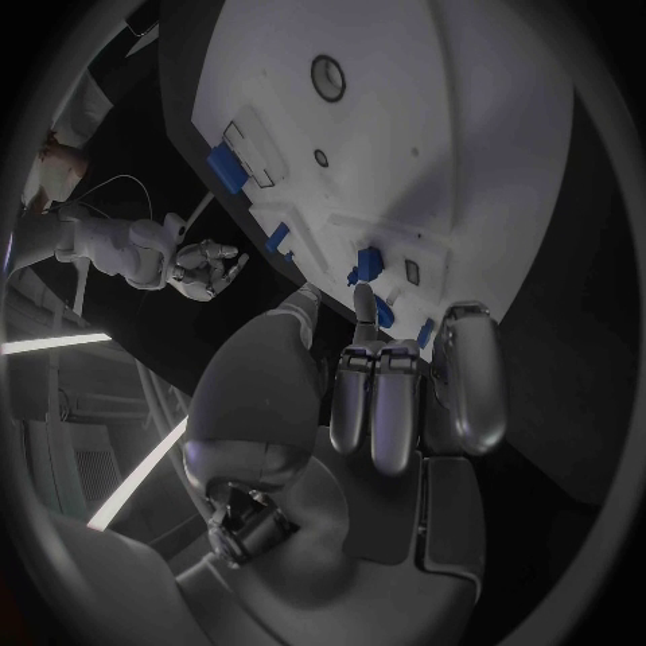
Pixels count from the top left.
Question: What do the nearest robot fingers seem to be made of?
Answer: They seem to be made of shiny grey metal or a metallic-looking plastic.

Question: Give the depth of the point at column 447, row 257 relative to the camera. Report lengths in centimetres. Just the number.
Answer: 10.5

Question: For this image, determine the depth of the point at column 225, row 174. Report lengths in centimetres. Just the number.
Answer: 18.9

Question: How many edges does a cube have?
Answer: A cube has 12 edges.

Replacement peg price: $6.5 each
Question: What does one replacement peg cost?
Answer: One replacement peg costs $6.5.

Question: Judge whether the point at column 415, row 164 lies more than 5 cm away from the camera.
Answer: yes

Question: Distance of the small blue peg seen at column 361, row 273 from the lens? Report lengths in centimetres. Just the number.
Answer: 15.5

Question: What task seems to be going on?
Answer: Handling blue parts on a board

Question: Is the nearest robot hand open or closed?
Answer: The nearest hand is partly closed, with its fingers curled.

